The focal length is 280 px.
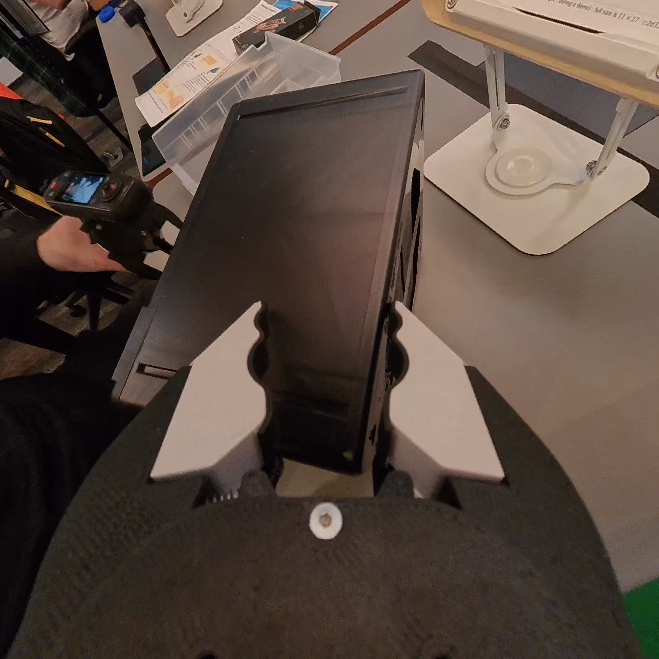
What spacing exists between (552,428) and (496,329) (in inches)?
4.37

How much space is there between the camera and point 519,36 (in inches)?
8.94

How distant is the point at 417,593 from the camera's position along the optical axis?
0.136ft

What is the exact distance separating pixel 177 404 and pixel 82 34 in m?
2.31

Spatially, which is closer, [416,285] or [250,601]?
[250,601]

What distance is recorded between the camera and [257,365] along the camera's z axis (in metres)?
0.10

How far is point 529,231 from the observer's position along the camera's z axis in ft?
1.11

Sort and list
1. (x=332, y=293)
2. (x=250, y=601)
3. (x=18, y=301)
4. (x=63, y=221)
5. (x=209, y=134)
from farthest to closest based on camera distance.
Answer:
(x=209, y=134), (x=18, y=301), (x=63, y=221), (x=332, y=293), (x=250, y=601)

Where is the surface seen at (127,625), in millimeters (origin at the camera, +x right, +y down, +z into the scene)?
(-28, 41, 38)

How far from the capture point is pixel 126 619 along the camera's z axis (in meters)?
0.04

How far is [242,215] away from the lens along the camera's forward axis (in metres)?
0.18

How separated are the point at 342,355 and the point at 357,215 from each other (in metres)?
0.08

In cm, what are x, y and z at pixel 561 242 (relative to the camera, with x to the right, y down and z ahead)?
(27.3, -10.3, 32.5)

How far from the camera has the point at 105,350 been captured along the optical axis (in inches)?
18.72

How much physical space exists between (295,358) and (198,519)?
94mm

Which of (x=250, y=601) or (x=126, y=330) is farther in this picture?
(x=126, y=330)

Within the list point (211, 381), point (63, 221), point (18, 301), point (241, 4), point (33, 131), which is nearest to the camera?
point (211, 381)

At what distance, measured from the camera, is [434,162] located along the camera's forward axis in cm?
41.6

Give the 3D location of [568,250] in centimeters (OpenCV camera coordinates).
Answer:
(27.9, -9.2, 32.2)

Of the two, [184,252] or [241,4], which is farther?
[241,4]

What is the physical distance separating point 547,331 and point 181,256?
1.184 feet

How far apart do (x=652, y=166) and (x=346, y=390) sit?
47.6 cm

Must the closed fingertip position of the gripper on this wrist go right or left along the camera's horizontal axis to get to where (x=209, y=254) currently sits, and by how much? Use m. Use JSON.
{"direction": "left", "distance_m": 0.078}

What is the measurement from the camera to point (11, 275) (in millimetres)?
361

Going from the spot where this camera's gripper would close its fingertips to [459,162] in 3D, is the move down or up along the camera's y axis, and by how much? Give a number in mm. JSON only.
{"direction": "up", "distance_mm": 228}

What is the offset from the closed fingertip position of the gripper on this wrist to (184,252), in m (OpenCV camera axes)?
(-0.097, -0.036, 0.032)

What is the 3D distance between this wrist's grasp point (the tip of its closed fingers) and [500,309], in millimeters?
264
